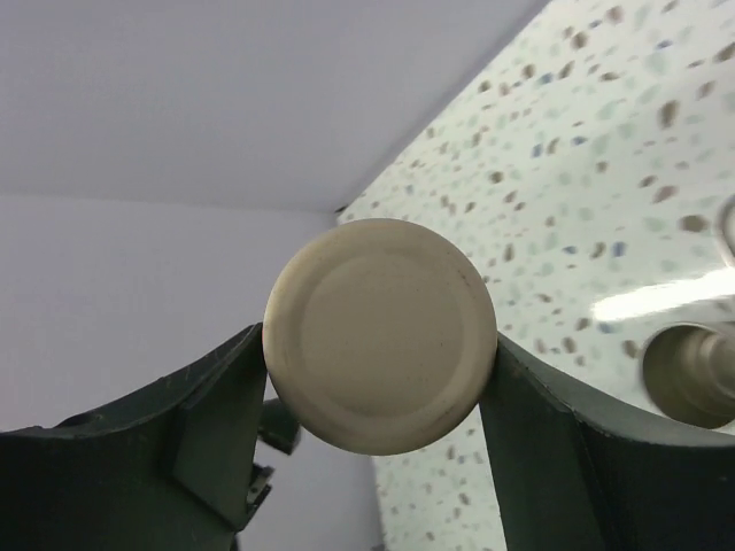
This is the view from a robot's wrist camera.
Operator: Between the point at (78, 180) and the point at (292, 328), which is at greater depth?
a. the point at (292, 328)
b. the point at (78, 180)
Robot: b
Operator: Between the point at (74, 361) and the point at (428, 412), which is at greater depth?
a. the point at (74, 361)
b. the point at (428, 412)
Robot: a
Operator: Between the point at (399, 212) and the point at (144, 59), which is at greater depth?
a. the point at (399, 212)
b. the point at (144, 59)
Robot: a
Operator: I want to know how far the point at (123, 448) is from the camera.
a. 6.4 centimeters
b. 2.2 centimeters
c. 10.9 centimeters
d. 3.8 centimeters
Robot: a
